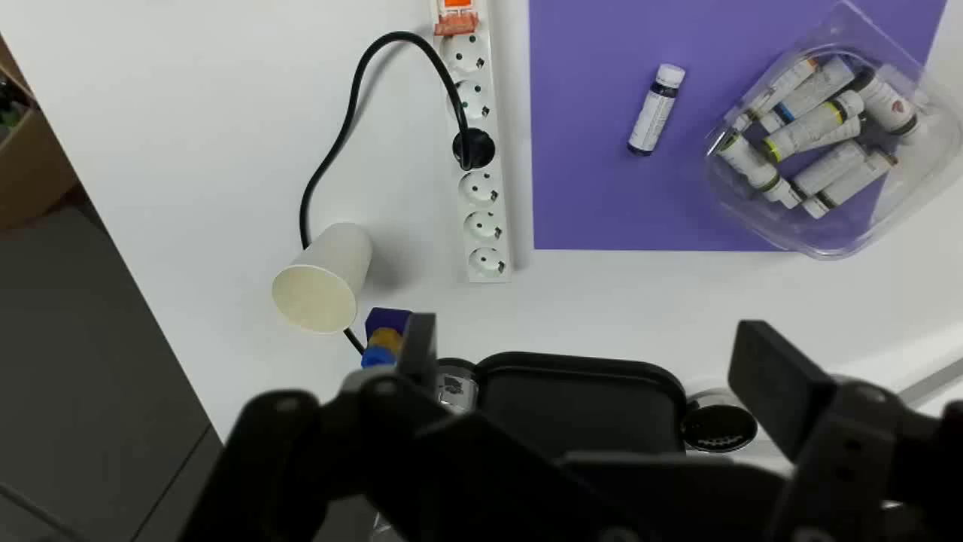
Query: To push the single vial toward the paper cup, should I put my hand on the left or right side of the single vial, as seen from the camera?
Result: Right.
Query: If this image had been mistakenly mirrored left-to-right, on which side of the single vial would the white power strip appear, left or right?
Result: Right.
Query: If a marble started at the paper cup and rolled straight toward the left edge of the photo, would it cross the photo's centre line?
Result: No.
